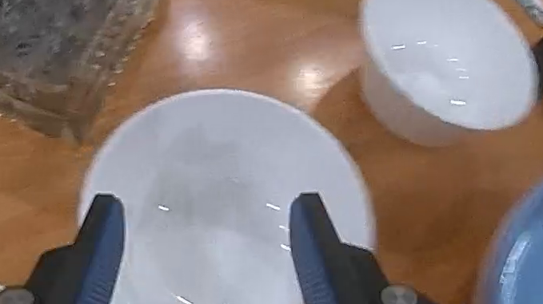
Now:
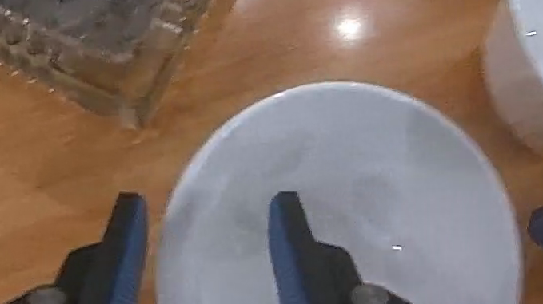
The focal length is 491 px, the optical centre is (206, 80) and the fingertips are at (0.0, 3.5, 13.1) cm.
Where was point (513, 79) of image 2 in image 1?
[375, 83]
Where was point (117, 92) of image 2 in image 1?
[59, 113]
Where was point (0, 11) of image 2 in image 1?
out of view
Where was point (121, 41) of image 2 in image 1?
[64, 82]
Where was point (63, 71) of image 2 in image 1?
[21, 100]
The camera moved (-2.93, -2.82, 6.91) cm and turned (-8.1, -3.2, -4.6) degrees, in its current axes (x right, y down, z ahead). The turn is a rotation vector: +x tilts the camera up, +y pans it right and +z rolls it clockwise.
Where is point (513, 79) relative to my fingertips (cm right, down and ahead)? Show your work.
In image 1: (375, 83)
Lens distortion: too large to triangulate
Depth ≈ 19.7 cm
Right of the camera ≈ 14.3 cm
Down from the camera ≈ 0.0 cm
Offset = (right, down, depth) − fingertips = (14.3, 0.0, 19.7) − (0.0, 3.5, 13.1) = (14.3, -3.5, 6.6) cm
Between the fingers? no
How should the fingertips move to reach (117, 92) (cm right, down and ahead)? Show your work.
In image 1: (59, 113)
Lens distortion: small
Without the rotation = (59, 113) rotated by (8.1, 3.2, 4.6) degrees = (89, 33)
Parallax in y = 33 − 92 = -59 px
Pixels from centre = 33 − 80 = -47 px
Depth = (focal length × move down − pixels from centre × move ahead) / parallax = (491 × (-2.82) − (-47) × 6.91) / (-59) = (-1384.62 − (-324.77)) / (-59) = -1059.85 / (-59) = 18.0 cm
Right of the camera = (x − centre x) × depth / focal length = (117 − 206) × 18.0 / 491 = -3.3 cm
Down from the camera = (y − centre y) × depth / focal length = (92 − 80) × 18.0 / 491 = 0.4 cm
Offset = (right, down, depth) − fingertips = (-3.3, 0.4, 18.0) − (0.0, 3.5, 13.1) = (-3.3, -3.1, 4.9) cm
Between the fingers? no
